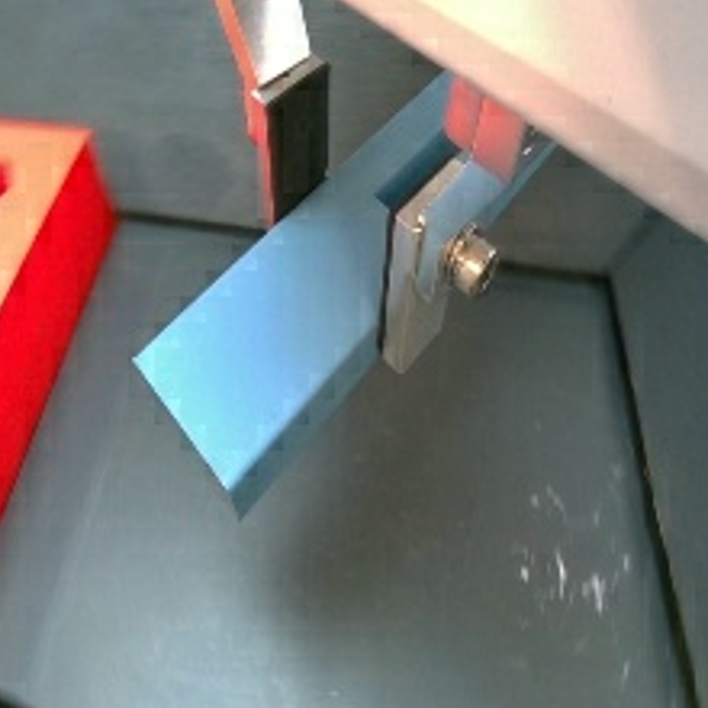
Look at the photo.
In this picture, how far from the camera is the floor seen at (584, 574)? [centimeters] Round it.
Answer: 22 cm
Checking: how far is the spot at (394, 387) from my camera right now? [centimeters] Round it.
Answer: 26 cm
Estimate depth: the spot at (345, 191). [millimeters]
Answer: 162 mm
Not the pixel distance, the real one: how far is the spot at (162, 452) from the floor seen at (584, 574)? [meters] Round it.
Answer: 0.19 m
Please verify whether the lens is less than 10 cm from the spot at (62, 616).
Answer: No
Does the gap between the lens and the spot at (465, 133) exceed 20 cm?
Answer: No
